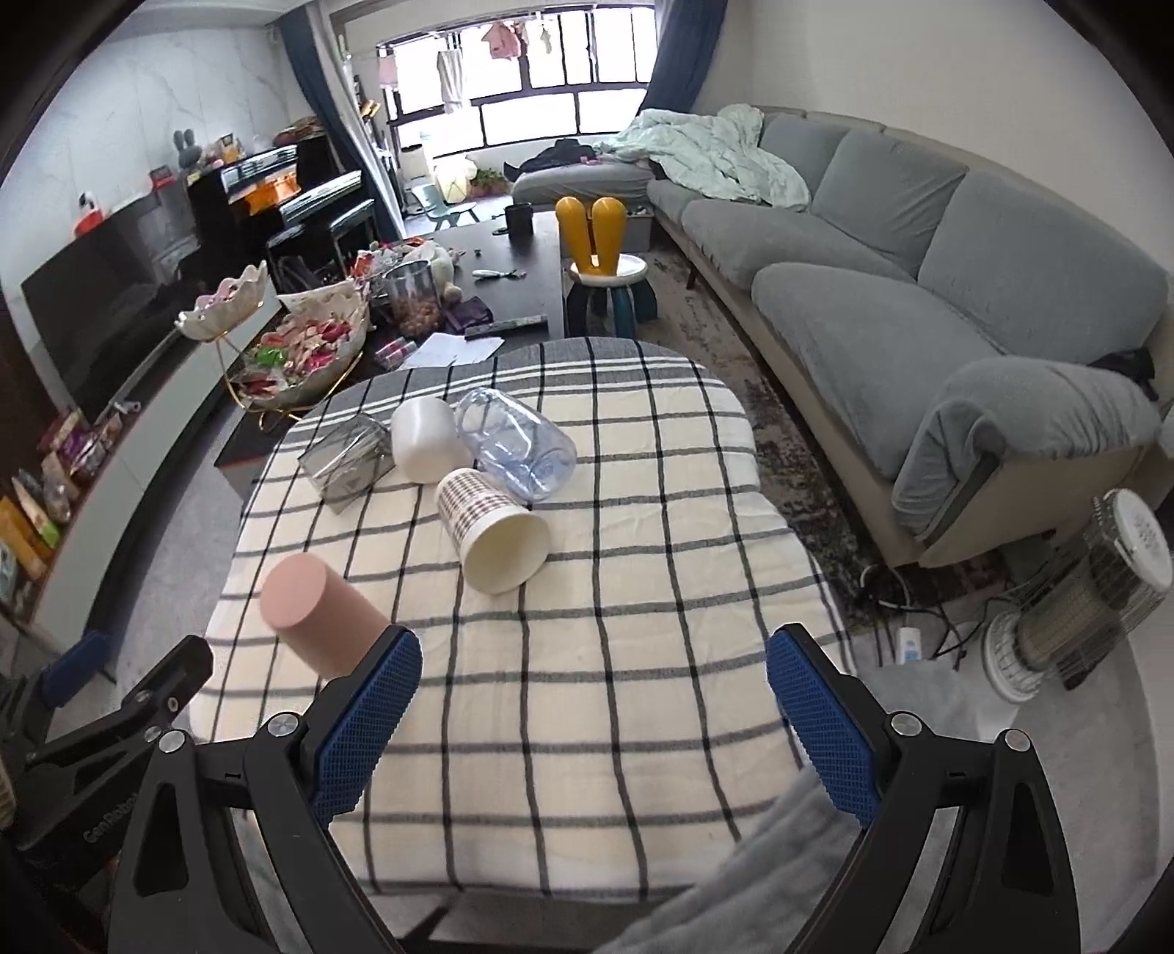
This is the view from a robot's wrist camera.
Q1. Along its longest axis, how long is the patterned paper cup at (503, 541)? Report lengths in cm. Number only.
A1. 10.2

Q2. Which of the patterned paper cup at (503, 541) or the white cup at (430, 448) is the shorter distance from the camera?
A2. patterned paper cup

Q3. 10 cm wide hole, the patterned paper cup at (503, 541) pass or not
(yes/no)
A3. Yes.

Q4. Straight-line distance, the white cup at (430, 448) to the patterned paper cup at (503, 541)? Report lengths in cm. Number only.
A4. 13.6

